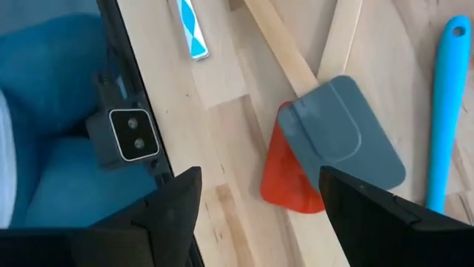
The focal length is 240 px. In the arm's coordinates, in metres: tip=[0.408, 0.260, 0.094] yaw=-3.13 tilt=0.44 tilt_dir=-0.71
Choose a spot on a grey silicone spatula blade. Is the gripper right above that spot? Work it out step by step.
Grey silicone spatula blade: at (333, 130)
Spot straight below the gripper: (288, 151)
Gap right in the image ~ 0.031 m
Gap up in the image ~ 0.016 m
Image right, in the arm's axes = (cos(yaw), sin(yaw)) = (cos(-3.13), sin(-3.13)) = (-1.000, -0.012)
Image up, in the arm's axes = (-sin(yaw), cos(yaw)) = (0.012, -1.000)
Move = gap right * image right + gap up * image up = 0.031 * (-1.000, -0.012) + 0.016 * (0.012, -1.000) = (-0.031, -0.016) m
New position = tip + move = (0.408, 0.260) + (-0.031, -0.016) = (0.377, 0.244) m
Distance to move = sqrt((-0.031)**2 + (-0.016)**2) = 0.035 m
Lined up (within 0.02 m)? 0.035 >= 0.02, so no
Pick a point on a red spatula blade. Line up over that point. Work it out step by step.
Red spatula blade: at (286, 191)
Spot straight below the gripper: (288, 151)
Gap right in the image ~ -0.002 m
Gap up in the image ~ -0.035 m
Image right, in the arm's axes = (cos(yaw), sin(yaw)) = (cos(-3.13), sin(-3.13)) = (-1.000, -0.012)
Image up, in the arm's axes = (-sin(yaw), cos(yaw)) = (0.012, -1.000)
Move = gap right * image right + gap up * image up = -0.002 * (-1.000, -0.012) + (-0.035) * (0.012, -1.000) = (0.002, 0.035) m
New position = tip + move = (0.408, 0.260) + (0.002, 0.035) = (0.410, 0.295) m
Distance to move = sqrt(0.002**2 + 0.035**2) = 0.035 m
Lined up already (within 0.02 m)? 0.035 >= 0.02, so no
